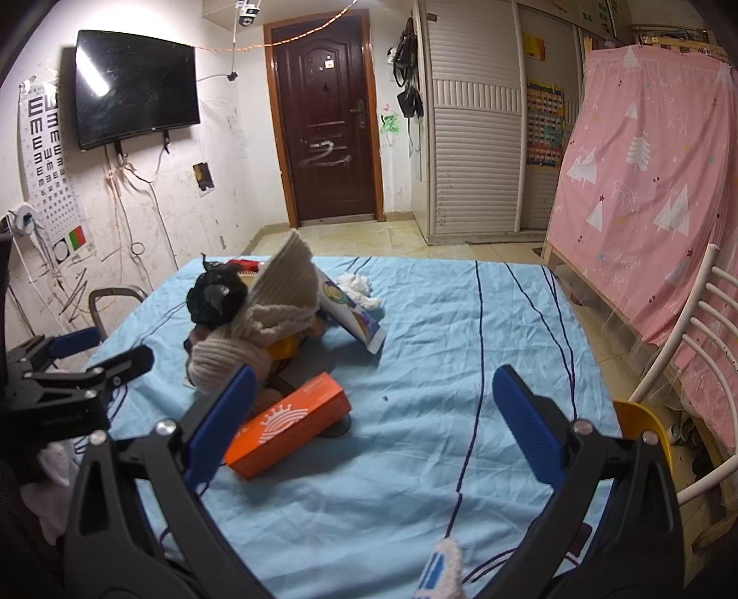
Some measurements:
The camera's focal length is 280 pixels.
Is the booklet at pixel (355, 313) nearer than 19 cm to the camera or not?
no
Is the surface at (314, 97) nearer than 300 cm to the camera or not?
yes
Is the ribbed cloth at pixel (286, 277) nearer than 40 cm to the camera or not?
yes
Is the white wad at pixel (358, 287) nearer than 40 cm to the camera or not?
yes
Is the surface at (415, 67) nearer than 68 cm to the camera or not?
no
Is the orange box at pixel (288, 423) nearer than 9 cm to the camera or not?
no
